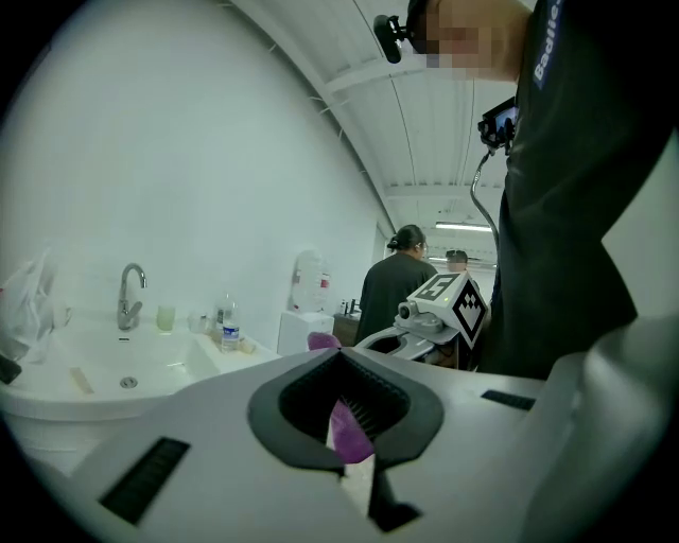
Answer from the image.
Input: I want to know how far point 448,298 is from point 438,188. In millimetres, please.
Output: 2918 mm
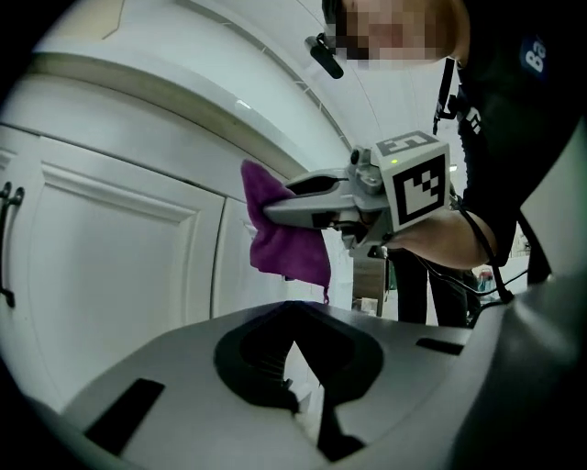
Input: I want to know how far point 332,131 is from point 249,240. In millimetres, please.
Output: 2508 mm
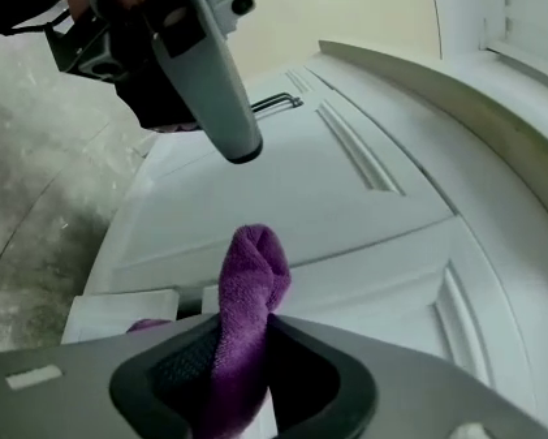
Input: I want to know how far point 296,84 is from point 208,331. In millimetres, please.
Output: 478 mm
